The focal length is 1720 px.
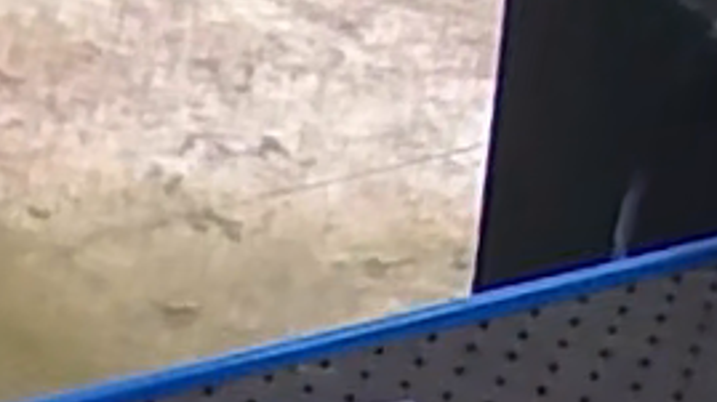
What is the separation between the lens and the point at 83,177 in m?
2.273

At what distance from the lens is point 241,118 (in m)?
2.466

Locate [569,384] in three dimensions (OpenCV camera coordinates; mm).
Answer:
(75, 66, 608)

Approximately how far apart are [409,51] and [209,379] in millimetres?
2019

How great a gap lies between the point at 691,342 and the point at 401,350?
11.0cm

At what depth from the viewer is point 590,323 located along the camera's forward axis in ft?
2.088

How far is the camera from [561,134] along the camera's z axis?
964mm

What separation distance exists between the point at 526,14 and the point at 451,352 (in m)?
0.396

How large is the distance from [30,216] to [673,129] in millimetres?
1495

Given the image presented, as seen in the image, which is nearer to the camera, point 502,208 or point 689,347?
point 689,347

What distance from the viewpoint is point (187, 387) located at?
592 millimetres

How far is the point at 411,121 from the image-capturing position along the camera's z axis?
8.070 feet

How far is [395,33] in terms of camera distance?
102.66 inches

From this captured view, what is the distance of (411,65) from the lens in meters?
2.557

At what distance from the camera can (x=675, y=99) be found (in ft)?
2.865

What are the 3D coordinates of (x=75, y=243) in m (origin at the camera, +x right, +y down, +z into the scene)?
(-0.346, 0.053, 2.123)

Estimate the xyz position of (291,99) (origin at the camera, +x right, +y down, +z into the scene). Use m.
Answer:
(-0.098, -0.149, 2.538)

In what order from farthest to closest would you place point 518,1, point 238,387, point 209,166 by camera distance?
point 209,166 → point 518,1 → point 238,387

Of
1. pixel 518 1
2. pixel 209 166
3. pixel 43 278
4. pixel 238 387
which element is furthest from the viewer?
pixel 209 166

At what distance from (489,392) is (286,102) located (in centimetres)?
193.7

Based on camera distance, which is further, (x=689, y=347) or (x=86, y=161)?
(x=86, y=161)

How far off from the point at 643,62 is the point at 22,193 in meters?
1.509
